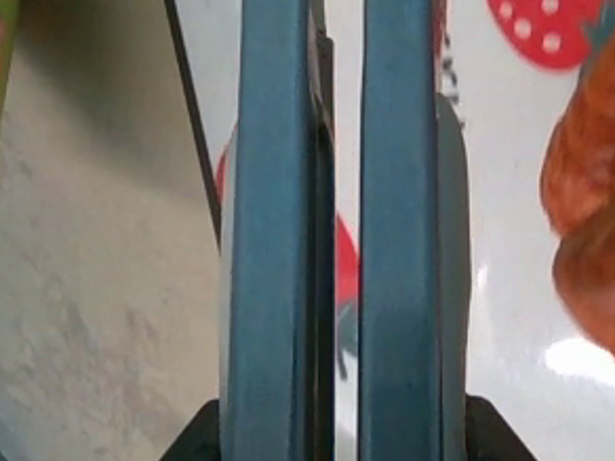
Operator: If I'm looking through this camera, how far away is the spot at pixel column 405, row 102? Give it in metres.
Robot: 0.080 metres
Operator: Estimate how far the spot at pixel column 281, row 354 lies from the spot at pixel column 121, row 219 in the physical scene. Give it in metres.
Robot: 0.323 metres
Operator: Estimate the real-world distance between the spot at pixel column 527, row 154 and the spot at pixel column 264, row 379. Give it in metres.
Robot: 0.134 metres
